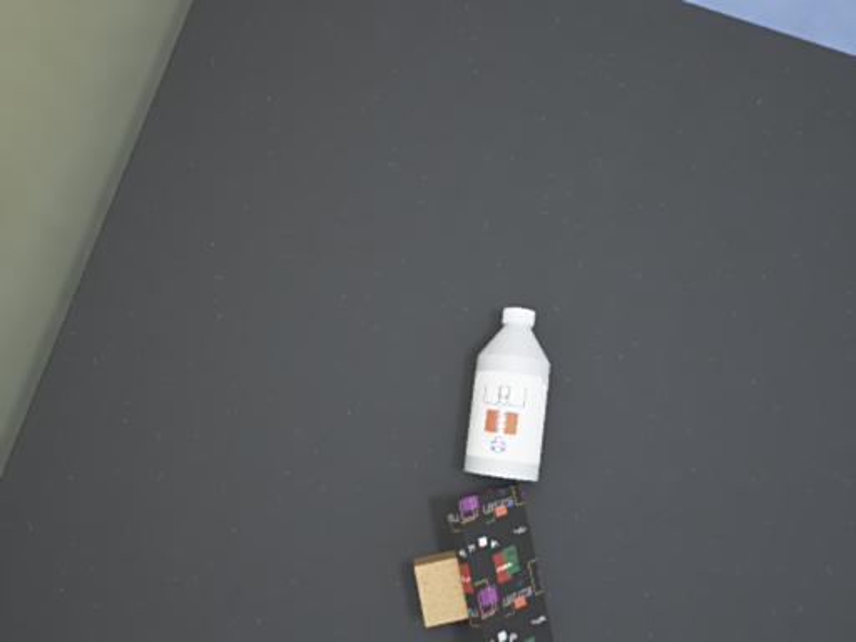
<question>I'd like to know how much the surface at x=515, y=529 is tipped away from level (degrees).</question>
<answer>About 39°</answer>
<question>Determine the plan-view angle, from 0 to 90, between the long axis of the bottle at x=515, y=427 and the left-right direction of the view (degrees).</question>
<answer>About 83°</answer>
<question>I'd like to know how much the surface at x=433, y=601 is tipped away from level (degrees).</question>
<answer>About 0°</answer>
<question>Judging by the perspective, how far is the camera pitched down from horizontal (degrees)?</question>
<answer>About 81°</answer>
